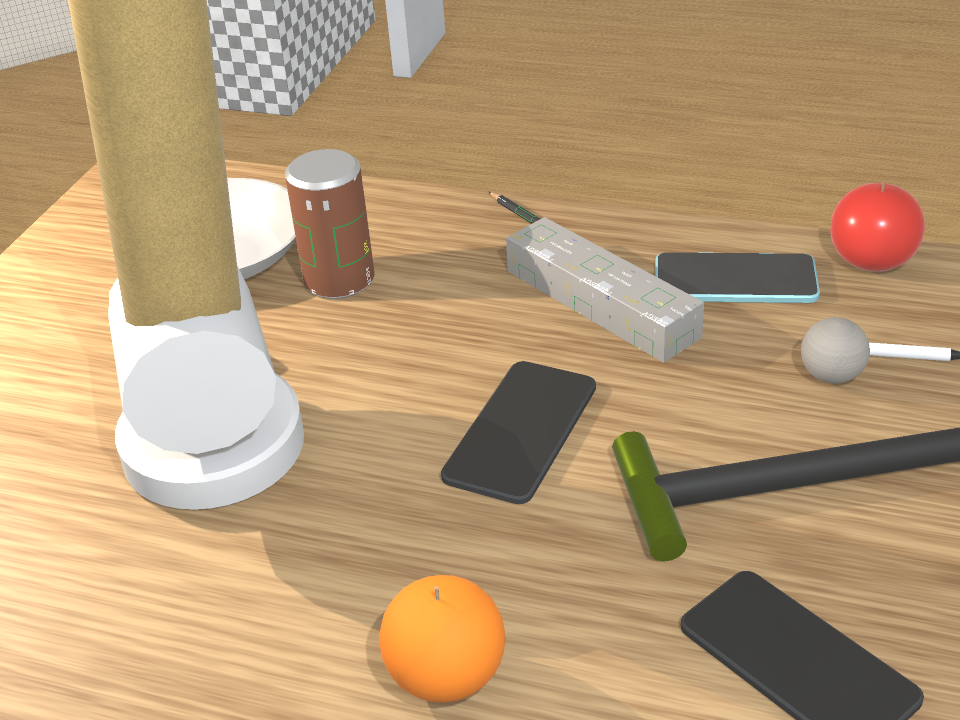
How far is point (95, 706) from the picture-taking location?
862 mm

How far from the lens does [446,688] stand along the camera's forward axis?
811 millimetres

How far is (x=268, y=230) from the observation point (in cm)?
128.9

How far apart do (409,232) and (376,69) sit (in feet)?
7.524

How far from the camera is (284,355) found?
1145 millimetres

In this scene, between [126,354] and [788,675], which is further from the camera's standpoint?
[126,354]

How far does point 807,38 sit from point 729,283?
2.506m

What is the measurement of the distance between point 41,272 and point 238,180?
20.8cm

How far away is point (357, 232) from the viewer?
46.14 inches

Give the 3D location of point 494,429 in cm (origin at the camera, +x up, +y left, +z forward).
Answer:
(-5.5, -1.1, 104.0)

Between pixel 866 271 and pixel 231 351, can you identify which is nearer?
pixel 231 351

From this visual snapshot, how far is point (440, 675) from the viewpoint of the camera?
2.642 ft

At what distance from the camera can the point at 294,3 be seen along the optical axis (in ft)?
10.556

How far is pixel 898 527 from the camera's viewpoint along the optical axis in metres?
0.943

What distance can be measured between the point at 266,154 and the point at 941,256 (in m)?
2.200

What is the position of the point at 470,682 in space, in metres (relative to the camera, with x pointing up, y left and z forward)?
(-0.198, 0.006, 0.814)

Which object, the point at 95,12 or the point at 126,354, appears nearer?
the point at 95,12

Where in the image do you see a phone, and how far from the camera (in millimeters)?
(796, 655), 850 millimeters
